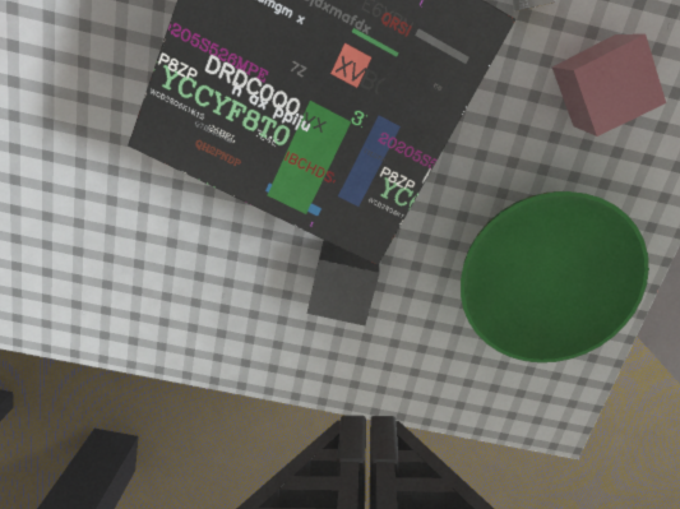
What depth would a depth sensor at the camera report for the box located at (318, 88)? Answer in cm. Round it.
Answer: In camera coordinates, the box located at (318, 88) has a depth of 29 centimetres.
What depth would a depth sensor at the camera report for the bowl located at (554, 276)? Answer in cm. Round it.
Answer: In camera coordinates, the bowl located at (554, 276) has a depth of 42 centimetres.
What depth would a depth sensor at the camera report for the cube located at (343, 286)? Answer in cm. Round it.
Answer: In camera coordinates, the cube located at (343, 286) has a depth of 39 centimetres.
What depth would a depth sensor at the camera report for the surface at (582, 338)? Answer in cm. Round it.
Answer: In camera coordinates, the surface at (582, 338) has a depth of 41 centimetres.
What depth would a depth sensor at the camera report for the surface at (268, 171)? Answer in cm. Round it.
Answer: In camera coordinates, the surface at (268, 171) has a depth of 31 centimetres.
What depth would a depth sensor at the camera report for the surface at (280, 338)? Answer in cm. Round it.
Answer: In camera coordinates, the surface at (280, 338) has a depth of 46 centimetres.
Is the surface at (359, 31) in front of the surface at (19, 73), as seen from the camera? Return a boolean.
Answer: true
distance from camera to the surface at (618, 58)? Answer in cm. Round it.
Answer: Relative to the camera, the surface at (618, 58) sits at a depth of 33 centimetres.
